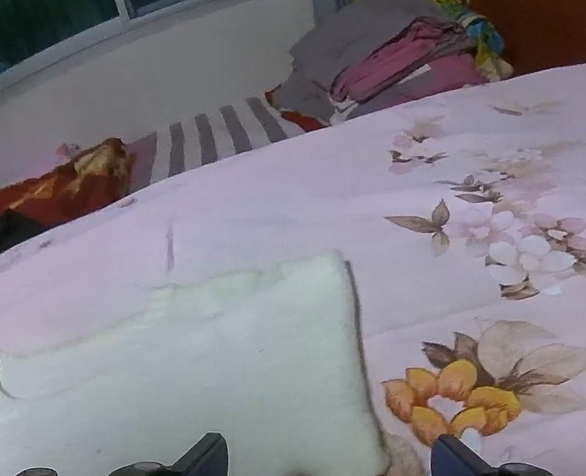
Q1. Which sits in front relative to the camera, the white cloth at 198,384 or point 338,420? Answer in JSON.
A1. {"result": "point 338,420"}

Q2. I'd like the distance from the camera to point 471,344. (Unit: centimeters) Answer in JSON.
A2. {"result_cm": 24.2}

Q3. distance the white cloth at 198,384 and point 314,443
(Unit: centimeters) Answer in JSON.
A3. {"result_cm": 8.0}

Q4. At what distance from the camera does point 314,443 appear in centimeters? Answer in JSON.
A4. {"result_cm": 20.9}

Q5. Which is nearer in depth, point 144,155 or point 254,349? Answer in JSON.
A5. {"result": "point 254,349"}

